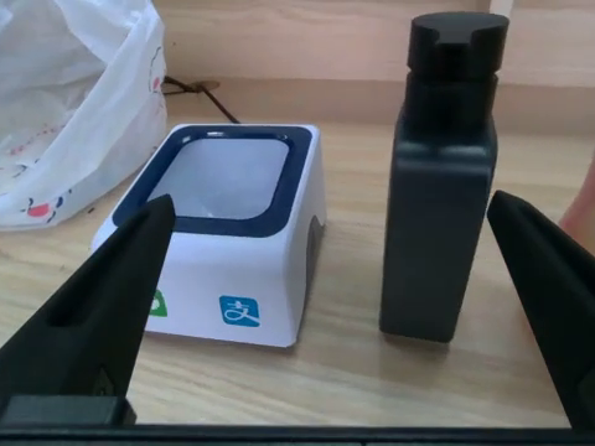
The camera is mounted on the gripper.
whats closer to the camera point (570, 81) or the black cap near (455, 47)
the black cap near (455, 47)
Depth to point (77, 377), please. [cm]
It's about 6.9 centimetres away.
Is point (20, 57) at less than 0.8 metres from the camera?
Yes
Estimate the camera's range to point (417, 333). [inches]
The depth is 7.5 inches.
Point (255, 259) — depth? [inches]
The camera is 6.5 inches from point (255, 259).
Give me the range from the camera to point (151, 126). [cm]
Roughly 34.8 centimetres from the viewpoint.
